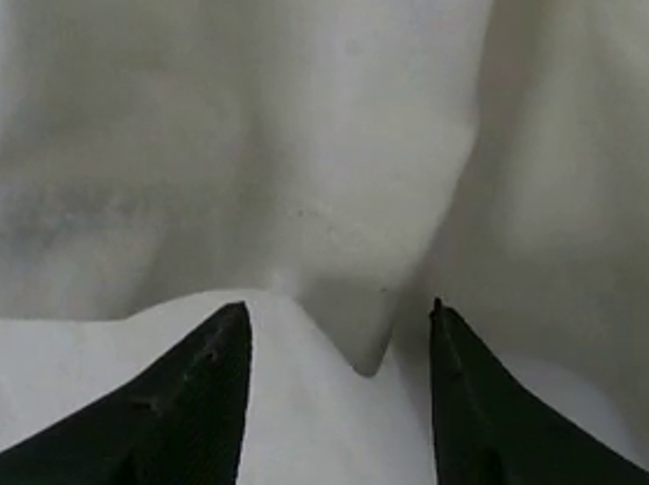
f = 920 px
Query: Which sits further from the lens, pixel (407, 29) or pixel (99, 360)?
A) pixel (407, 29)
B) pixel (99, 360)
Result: B)
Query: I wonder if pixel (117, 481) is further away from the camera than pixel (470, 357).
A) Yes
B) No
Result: B)
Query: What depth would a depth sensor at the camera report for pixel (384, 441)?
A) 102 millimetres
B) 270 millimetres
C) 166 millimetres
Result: C)
